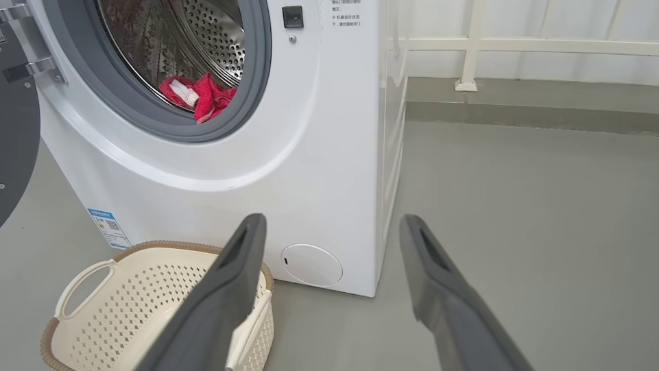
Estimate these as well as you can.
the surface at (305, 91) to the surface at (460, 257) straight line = 19.2 inches
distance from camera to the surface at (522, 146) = 41.2 inches
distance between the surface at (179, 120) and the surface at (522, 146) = 38.3 inches
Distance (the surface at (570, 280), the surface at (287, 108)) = 24.1 inches
